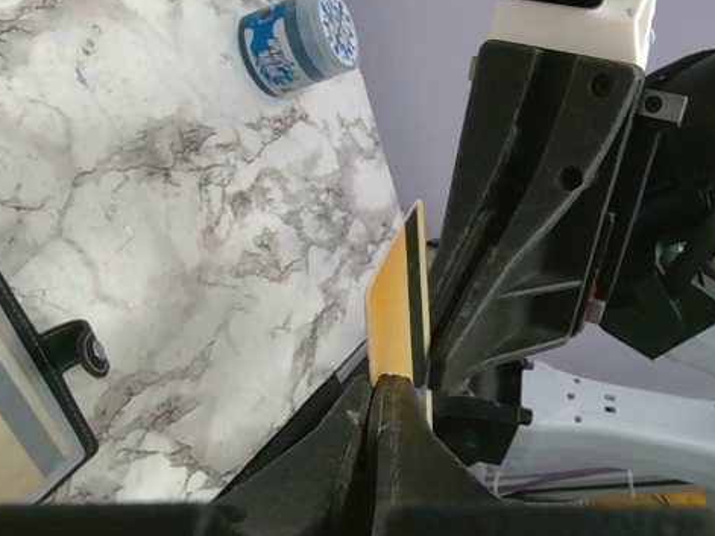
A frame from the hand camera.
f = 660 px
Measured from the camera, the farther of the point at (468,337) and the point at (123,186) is the point at (123,186).
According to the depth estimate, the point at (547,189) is 208 millimetres from the camera.
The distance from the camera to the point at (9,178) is 318 millimetres.
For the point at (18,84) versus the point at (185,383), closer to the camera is the point at (18,84).
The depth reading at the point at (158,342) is 381 millimetres.
